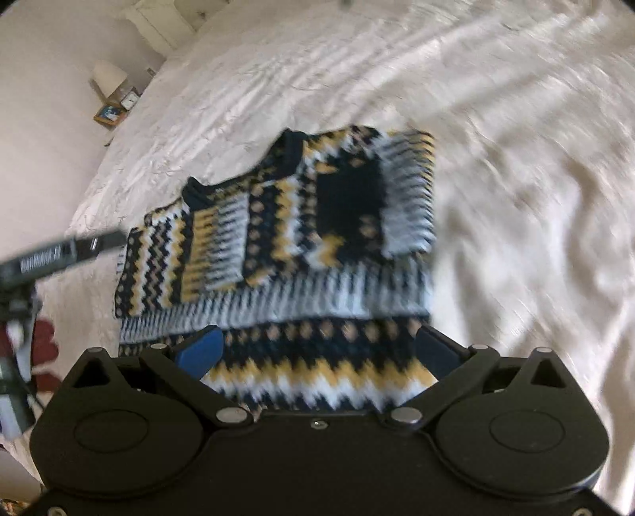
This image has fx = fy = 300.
| the surface at 249,232 camera distance | 300 millimetres. |
| camera depth of the surface at 117,377 | 61 millimetres. |
| real distance the surface at 512,80 to the surface at 461,381 | 338 millimetres. |
| Euclidean the surface at 307,51–the surface at 249,232 | 431 millimetres. |
| sensor-to-surface at 515,42 distance | 258 millimetres. |
| larger camera distance the surface at 307,51 or the surface at 512,80 | The surface at 307,51. |
| depth at the surface at 277,400 | 208 millimetres. |
| the surface at 461,381 observed depth | 68 millimetres. |
